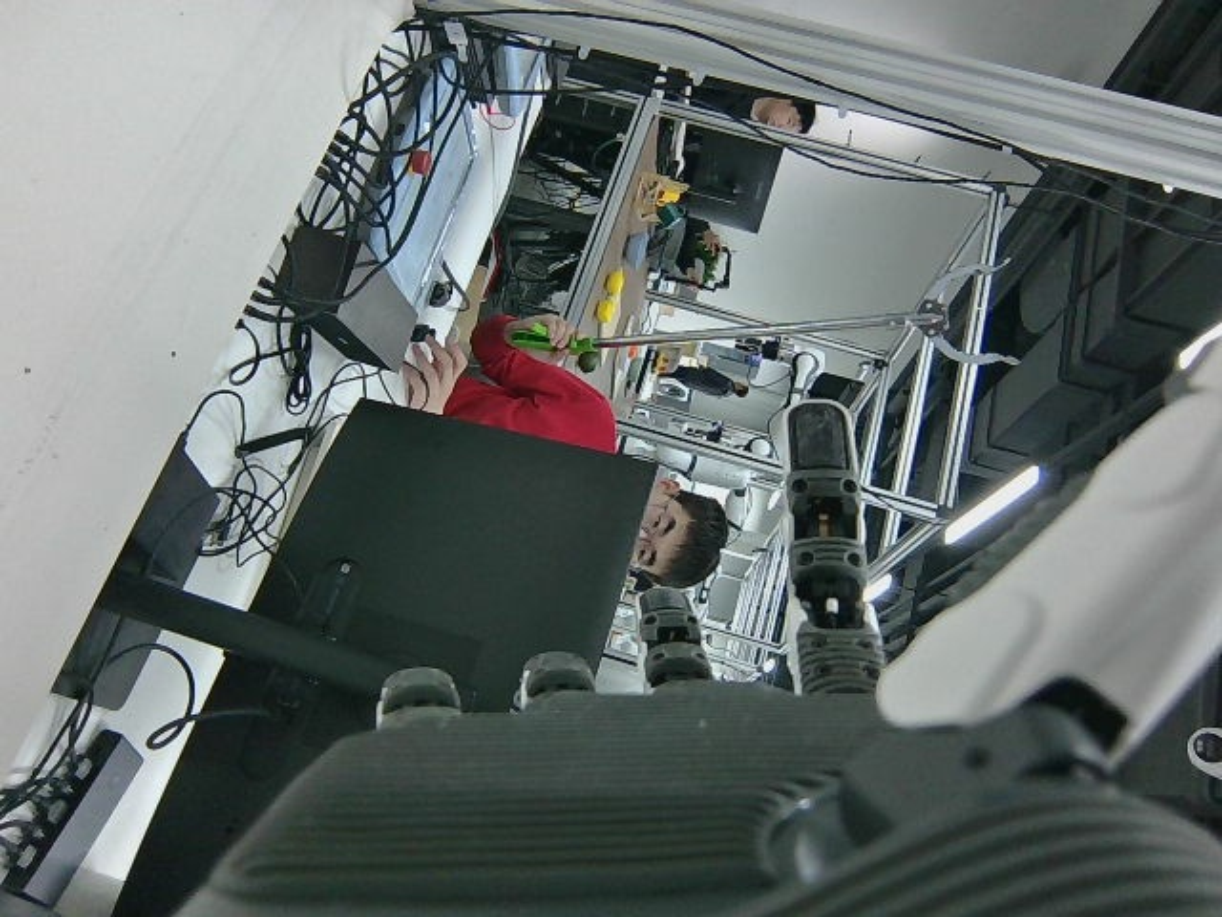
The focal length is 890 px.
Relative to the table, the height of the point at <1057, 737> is 16.0 inches.
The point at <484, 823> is 14.1 inches above the table.
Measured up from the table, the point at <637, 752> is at 14.6 inches.
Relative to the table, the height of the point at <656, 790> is 14.7 inches.
